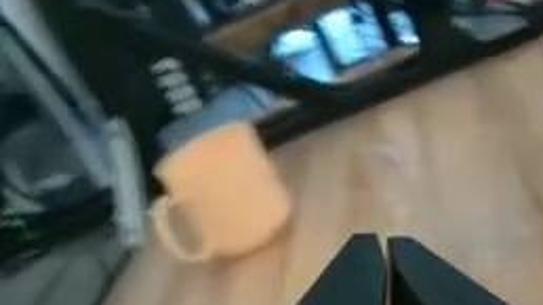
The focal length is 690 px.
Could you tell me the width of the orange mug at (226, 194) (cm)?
11.0 centimeters.
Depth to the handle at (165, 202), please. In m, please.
0.529 meters.
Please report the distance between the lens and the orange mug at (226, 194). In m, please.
0.540 meters.
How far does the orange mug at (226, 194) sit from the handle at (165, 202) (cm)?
4.7 centimeters.
